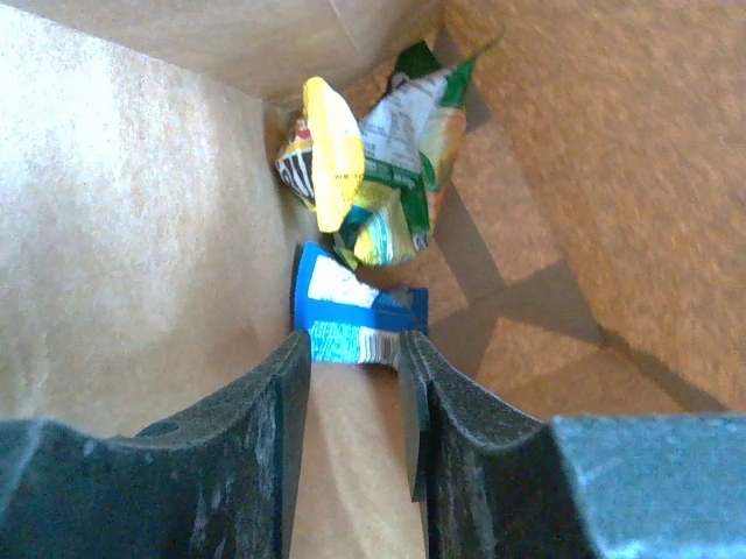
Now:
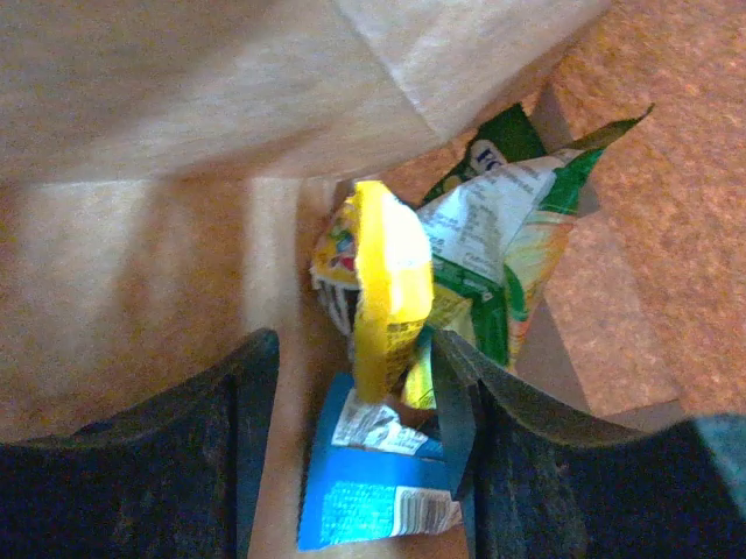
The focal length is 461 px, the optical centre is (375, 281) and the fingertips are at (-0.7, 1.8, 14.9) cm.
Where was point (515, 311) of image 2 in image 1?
[430, 185]
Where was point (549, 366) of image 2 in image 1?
[470, 250]
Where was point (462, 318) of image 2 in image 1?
[394, 202]
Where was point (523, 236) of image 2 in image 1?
[430, 128]
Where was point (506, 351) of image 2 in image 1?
[427, 219]
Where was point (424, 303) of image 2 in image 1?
[358, 162]
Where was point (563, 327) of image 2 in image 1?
[475, 216]
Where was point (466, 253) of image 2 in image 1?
[393, 152]
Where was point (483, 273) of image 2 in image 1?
[406, 166]
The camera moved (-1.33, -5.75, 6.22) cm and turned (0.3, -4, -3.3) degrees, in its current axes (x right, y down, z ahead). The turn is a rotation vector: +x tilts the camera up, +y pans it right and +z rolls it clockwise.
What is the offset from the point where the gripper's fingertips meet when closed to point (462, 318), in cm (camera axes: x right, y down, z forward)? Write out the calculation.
Match in image 1: (394, 202)
Lens distortion: small
Corrected for the turn = (394, 202) rotated by (-0.3, 4, 3.3) degrees = (431, 206)
Parallax in y = 206 − 318 = -112 px
Pixels from centre = 206 − 281 = -75 px
Depth = (focal length × move down − pixels from centre × move ahead) / parallax = (461 × (-5.75) − (-75) × 6.22) / (-112) = (-2650.75 − (-466.5)) / (-112) = -2184.25 / (-112) = 19.5 cm
Right of the camera = (x − centre x) × depth / focal length = (462 − 375) × 19.5 / 461 = 3.7 cm
Down from the camera = (y − centre y) × depth / focal length = (318 − 281) × 19.5 / 461 = 1.6 cm
From the fingertips = (right, down, depth) − fingertips = (3.7, 1.6, 19.5) − (-0.7, 1.8, 14.9) = (4.4, -0.2, 4.6) cm
Between the fingers? no
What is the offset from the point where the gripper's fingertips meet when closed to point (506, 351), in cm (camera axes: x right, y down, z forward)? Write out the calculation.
Match in image 1: (427, 219)
Lens distortion: small
Corrected for the turn = (427, 219) rotated by (-0.3, 4, 3.3) degrees = (463, 225)
Parallax in y = 225 − 351 = -126 px
Pixels from centre = 225 − 281 = -56 px
Depth = (focal length × move down − pixels from centre × move ahead) / parallax = (461 × (-5.75) − (-56) × 6.22) / (-126) = (-2650.75 − (-348.32)) / (-126) = -2302.43 / (-126) = 18.3 cm
Right of the camera = (x − centre x) × depth / focal length = (506 − 375) × 18.3 / 461 = 5.2 cm
Down from the camera = (y − centre y) × depth / focal length = (351 − 281) × 18.3 / 461 = 2.8 cm
From the fingertips = (right, down, depth) − fingertips = (5.2, 2.8, 18.3) − (-0.7, 1.8, 14.9) = (5.9, 1.0, 3.4) cm
Between the fingers? no
